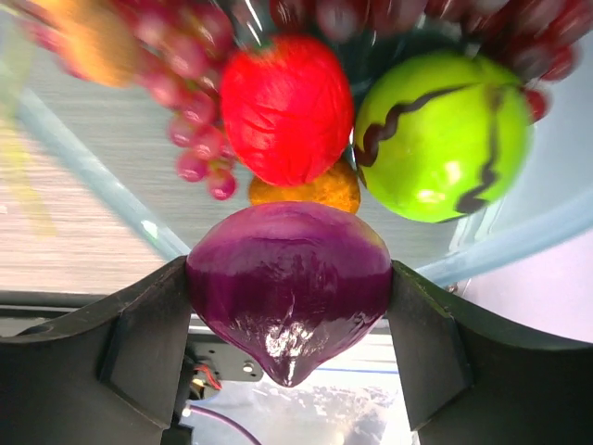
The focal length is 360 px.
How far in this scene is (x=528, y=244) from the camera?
0.179 m

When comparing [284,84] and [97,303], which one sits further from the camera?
[284,84]

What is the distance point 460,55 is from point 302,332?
5.44 inches

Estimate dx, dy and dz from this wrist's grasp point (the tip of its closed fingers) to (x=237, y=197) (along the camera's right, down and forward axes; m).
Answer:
(-0.041, -0.036, 0.117)

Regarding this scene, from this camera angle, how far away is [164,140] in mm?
242

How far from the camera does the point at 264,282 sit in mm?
113

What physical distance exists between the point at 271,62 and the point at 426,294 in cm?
11.3

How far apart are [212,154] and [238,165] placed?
4.3 cm

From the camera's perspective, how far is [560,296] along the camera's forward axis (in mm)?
328

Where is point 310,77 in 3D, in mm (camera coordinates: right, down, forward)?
(6, -62, 155)

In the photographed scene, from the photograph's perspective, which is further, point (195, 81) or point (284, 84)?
point (195, 81)

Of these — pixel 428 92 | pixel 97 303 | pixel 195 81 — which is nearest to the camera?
pixel 97 303

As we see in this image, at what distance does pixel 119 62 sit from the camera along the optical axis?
0.382ft

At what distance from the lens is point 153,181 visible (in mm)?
262

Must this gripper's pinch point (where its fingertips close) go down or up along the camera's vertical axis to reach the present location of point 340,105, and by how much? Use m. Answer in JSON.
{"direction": "up", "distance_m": 0.071}

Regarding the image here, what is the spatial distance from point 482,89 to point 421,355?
4.28 inches

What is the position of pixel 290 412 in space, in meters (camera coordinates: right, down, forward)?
(-0.009, 0.237, 0.451)

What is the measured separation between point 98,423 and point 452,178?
14.7 cm

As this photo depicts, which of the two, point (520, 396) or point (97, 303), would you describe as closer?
point (520, 396)

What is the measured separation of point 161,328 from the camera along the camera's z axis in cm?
10.8

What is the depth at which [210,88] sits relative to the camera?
18.4 centimetres

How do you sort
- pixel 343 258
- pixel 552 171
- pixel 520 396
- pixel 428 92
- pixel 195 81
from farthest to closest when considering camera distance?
pixel 552 171, pixel 195 81, pixel 428 92, pixel 343 258, pixel 520 396

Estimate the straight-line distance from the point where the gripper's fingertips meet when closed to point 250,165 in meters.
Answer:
0.057

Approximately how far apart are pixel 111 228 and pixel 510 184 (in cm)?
27.9

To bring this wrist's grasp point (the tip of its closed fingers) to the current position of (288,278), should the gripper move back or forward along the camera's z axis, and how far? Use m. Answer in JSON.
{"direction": "back", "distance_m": 0.037}

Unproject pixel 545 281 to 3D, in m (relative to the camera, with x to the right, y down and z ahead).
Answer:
(0.220, 0.053, 0.319)

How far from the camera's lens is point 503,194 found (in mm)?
168
